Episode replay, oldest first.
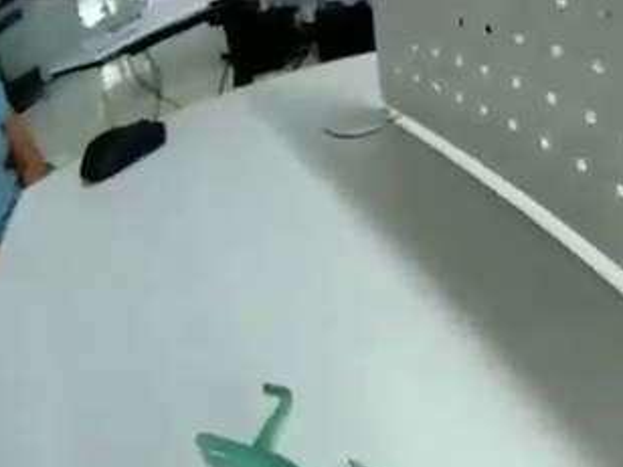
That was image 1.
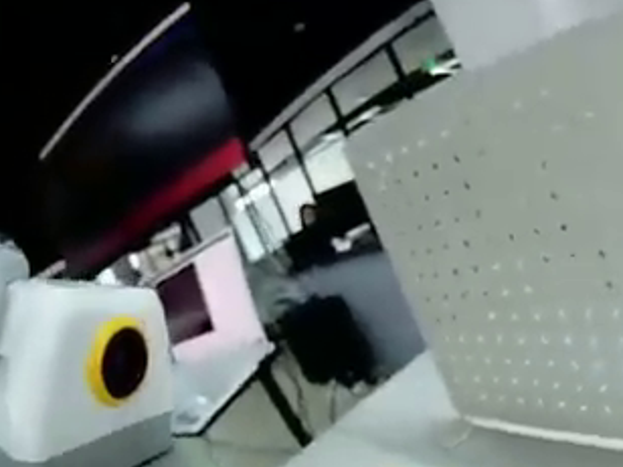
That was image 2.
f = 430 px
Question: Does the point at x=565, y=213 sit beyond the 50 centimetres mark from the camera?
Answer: no

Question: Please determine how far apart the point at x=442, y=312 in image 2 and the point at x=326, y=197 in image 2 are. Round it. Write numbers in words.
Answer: two hundred seventy-one centimetres

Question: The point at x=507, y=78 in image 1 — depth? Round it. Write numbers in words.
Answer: twenty centimetres

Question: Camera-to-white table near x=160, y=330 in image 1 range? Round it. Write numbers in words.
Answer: twenty-one centimetres

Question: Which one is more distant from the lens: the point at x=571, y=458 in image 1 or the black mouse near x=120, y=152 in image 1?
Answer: the black mouse near x=120, y=152 in image 1

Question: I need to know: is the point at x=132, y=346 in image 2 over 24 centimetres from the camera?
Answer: no

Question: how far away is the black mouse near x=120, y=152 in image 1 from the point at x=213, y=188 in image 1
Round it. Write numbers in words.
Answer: fifteen centimetres

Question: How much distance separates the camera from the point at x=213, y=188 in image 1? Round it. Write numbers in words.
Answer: thirty-two centimetres

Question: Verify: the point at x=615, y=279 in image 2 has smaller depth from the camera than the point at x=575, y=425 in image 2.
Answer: yes

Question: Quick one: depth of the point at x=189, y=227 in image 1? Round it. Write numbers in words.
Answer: twenty-eight centimetres

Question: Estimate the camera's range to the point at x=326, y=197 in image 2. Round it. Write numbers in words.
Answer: three hundred thirteen centimetres

